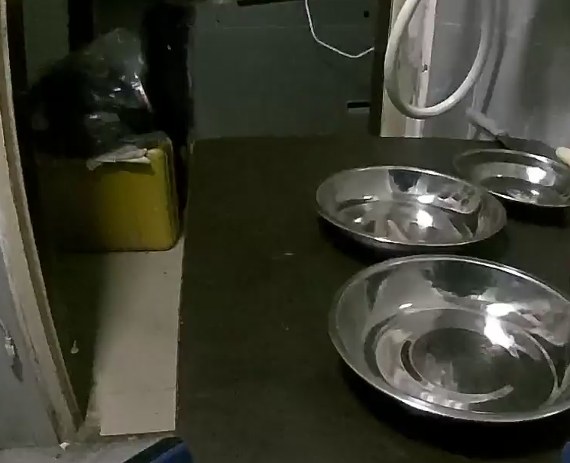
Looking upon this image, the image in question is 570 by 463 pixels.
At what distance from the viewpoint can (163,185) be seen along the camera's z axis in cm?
187.4

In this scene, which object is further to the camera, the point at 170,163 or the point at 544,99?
the point at 170,163

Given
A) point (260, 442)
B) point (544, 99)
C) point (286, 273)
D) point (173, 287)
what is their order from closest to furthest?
point (260, 442)
point (286, 273)
point (544, 99)
point (173, 287)

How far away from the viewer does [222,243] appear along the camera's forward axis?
47.2 cm

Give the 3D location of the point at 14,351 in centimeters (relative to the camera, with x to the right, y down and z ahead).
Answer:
(-57.8, 23.1, 108.6)

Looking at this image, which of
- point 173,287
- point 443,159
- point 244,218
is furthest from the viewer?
point 173,287

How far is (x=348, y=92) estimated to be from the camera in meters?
1.352

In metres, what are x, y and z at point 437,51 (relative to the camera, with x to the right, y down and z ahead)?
(0.256, -0.321, 0.941)

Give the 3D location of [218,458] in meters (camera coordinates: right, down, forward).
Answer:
(-0.035, 0.111, 0.265)

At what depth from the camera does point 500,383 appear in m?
0.296

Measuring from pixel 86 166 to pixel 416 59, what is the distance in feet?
3.958

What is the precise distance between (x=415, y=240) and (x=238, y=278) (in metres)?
0.154

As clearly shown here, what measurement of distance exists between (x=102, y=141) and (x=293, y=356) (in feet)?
5.255

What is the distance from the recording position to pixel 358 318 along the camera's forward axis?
0.338 m

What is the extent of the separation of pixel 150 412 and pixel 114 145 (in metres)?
0.891

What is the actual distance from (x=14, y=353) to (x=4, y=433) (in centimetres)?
24.7

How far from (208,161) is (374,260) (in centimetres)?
27.8

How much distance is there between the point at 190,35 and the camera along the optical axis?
128.3cm

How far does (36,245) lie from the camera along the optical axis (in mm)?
1070

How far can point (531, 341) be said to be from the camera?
0.330 metres

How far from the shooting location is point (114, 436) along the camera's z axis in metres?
1.230

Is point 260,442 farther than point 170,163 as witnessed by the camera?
No

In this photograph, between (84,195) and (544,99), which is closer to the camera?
(544,99)
